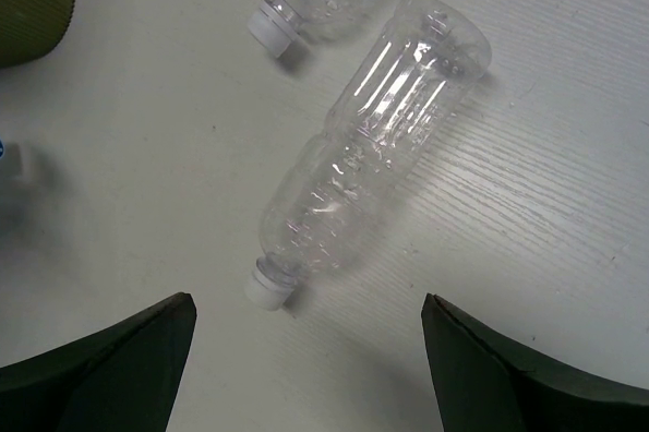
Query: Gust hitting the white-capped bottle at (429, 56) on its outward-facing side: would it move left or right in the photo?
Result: left
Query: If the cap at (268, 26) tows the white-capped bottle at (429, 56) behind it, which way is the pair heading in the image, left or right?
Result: left
